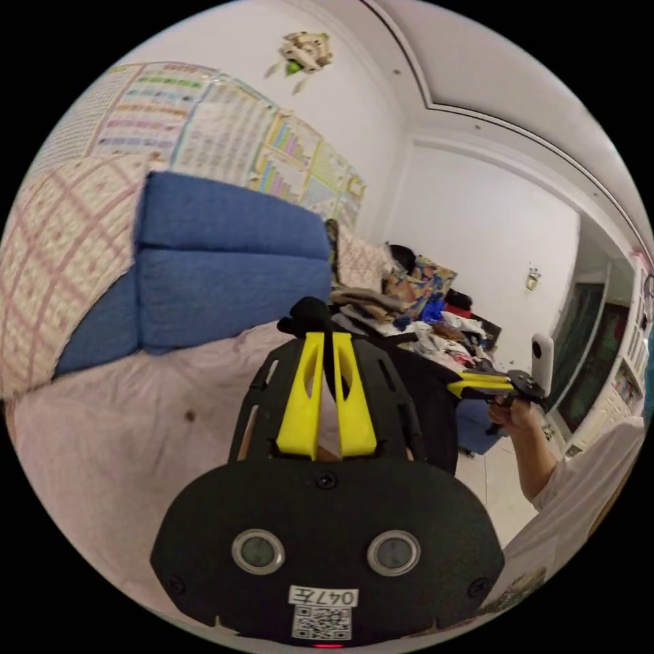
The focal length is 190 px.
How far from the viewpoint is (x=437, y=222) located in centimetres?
266.0

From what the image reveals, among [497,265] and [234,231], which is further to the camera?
[497,265]

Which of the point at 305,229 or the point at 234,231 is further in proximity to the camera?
the point at 305,229

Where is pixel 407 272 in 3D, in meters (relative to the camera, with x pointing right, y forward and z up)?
(1.221, 2.843, 0.988)

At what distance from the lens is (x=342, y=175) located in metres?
1.96

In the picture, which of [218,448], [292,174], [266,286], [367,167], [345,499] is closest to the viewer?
[345,499]

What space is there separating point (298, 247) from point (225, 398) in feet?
3.46

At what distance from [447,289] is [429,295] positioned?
1.356 feet

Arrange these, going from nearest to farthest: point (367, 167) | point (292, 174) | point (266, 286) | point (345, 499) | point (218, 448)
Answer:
point (345, 499) → point (218, 448) → point (266, 286) → point (292, 174) → point (367, 167)

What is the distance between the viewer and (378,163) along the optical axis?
2.38 m

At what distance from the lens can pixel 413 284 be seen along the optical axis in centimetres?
261.3

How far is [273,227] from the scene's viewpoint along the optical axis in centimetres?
101.3

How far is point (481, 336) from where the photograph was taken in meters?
2.12

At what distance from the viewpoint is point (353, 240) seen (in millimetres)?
1834

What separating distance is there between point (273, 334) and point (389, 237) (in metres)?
3.10

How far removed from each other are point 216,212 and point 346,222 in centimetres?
224.0

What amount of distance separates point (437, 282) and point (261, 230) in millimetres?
2628

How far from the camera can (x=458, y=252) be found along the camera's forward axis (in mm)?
2635

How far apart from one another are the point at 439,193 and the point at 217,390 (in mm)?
3958

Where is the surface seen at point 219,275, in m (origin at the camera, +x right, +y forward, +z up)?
(-0.516, 0.774, 0.272)

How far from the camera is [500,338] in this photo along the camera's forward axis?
2566mm

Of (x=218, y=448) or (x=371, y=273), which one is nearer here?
(x=218, y=448)

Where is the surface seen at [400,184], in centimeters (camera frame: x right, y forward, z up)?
(126.8, 274.2, 272.7)
